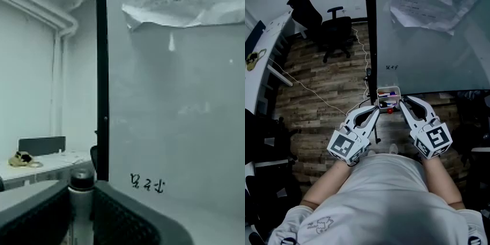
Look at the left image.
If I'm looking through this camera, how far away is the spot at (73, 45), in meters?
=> 2.76 meters
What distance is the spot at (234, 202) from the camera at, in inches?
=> 8 inches
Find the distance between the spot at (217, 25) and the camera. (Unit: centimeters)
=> 20 centimeters
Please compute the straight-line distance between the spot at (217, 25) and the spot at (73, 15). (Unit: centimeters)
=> 330 centimeters
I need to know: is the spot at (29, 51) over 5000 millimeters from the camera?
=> no
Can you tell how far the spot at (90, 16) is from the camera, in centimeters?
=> 260 centimeters
